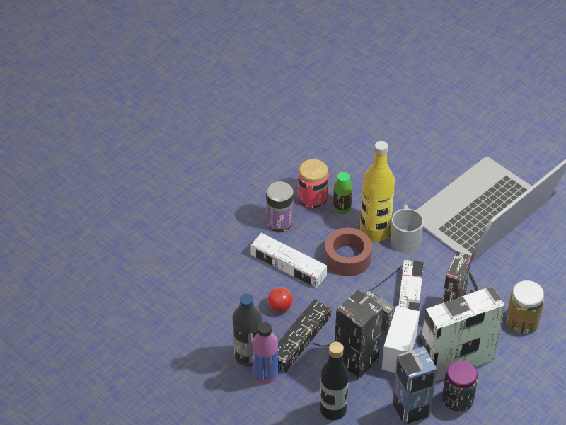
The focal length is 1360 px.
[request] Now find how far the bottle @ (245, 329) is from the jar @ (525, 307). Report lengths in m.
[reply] Approx. 0.65 m.
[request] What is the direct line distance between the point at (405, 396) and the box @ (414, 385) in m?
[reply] Approx. 0.05 m.
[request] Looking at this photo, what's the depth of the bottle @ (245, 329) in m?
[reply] Approx. 3.03 m.
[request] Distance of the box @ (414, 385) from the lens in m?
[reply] Approx. 2.92 m.
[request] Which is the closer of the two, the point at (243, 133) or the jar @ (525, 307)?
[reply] The jar @ (525, 307).
